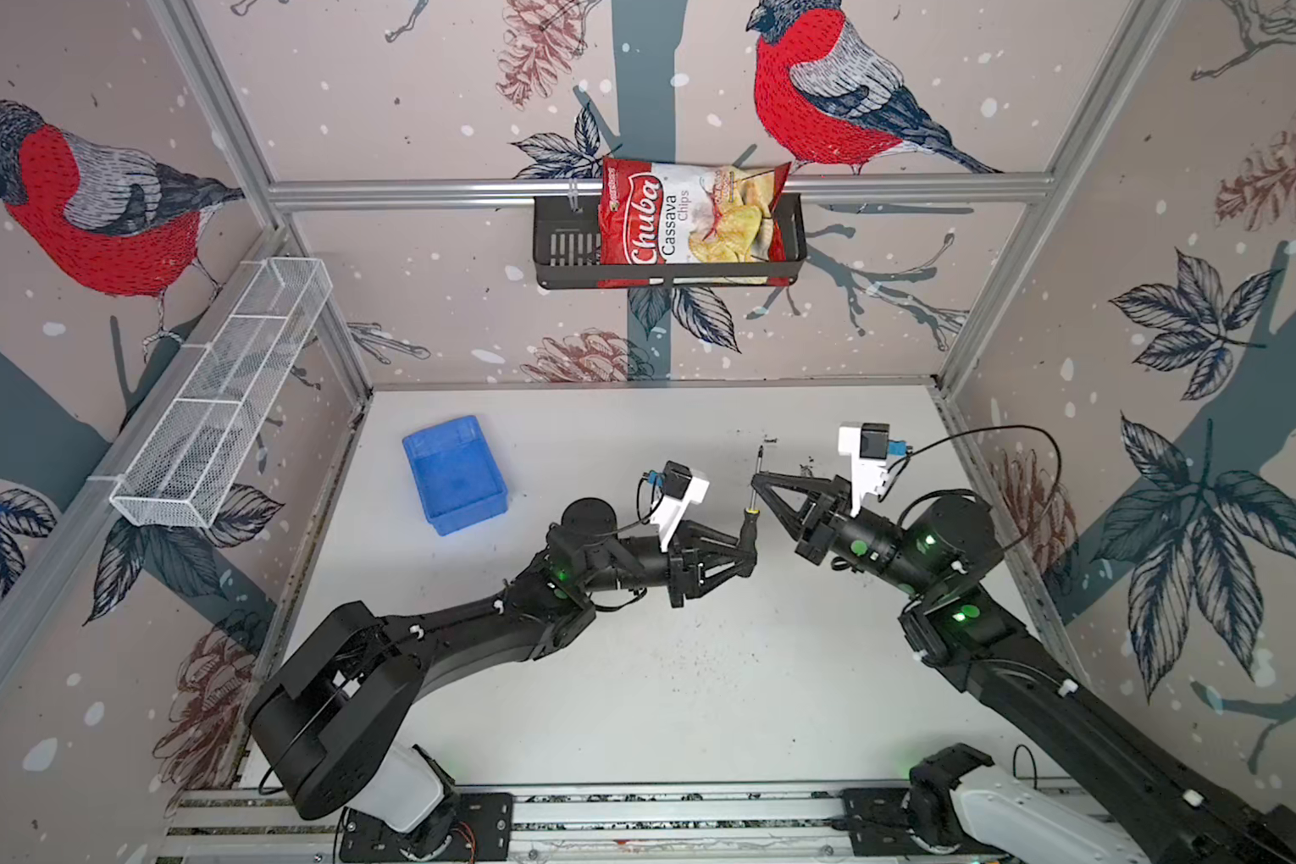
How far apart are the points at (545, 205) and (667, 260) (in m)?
0.209
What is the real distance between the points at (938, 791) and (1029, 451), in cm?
61.9
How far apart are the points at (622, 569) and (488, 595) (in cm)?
15.1
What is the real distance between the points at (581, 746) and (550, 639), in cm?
27.7
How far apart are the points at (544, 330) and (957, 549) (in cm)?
84.9
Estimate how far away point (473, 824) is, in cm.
74.5
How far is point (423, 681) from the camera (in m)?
0.480
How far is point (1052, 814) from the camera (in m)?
0.556
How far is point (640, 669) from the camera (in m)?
0.877
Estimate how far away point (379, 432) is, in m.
1.171
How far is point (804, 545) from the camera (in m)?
0.623
